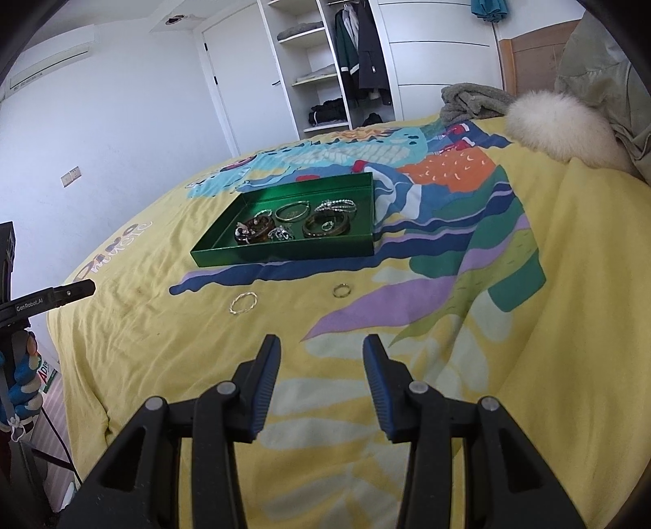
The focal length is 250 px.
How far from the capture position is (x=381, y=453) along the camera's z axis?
13.4 cm

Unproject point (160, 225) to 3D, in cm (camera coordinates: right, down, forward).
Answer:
(-51.2, -15.5, 66.2)

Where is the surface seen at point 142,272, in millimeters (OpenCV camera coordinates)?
(-400, -3, 451)

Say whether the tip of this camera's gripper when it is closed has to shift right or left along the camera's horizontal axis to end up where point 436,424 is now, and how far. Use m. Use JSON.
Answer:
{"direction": "right", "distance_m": 0.032}

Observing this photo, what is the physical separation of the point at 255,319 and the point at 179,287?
0.197 meters

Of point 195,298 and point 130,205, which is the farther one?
point 130,205

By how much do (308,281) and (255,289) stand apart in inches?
2.90

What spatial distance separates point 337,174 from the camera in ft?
1.820

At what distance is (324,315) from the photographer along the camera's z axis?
0.852 ft

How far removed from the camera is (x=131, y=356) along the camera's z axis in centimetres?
27.7

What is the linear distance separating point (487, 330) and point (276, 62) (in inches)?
74.53

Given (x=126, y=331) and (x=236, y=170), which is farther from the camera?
(x=236, y=170)

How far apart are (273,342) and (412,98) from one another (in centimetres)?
164.2

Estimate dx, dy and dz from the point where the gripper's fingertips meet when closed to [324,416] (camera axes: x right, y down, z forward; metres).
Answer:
(0.001, 0.075, 0.045)

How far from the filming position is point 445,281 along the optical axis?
24.1cm

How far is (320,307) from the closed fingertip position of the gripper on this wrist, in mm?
143

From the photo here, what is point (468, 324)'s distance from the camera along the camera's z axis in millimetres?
182

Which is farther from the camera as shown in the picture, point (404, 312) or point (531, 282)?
point (404, 312)

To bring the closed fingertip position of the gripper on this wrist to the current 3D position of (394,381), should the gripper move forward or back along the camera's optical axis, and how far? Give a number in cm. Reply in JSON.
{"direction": "back", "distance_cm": 4.7}

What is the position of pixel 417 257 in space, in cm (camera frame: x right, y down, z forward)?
(11.3, -1.9, 28.0)

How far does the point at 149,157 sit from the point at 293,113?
4.235 ft

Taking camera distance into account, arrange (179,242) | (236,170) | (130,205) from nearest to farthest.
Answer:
(179,242), (236,170), (130,205)

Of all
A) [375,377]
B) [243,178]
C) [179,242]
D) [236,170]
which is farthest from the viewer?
[236,170]

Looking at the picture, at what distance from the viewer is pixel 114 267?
1.709 feet

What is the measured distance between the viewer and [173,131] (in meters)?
1.754

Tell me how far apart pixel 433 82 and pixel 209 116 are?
2.204 m

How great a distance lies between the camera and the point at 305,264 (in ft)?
1.106
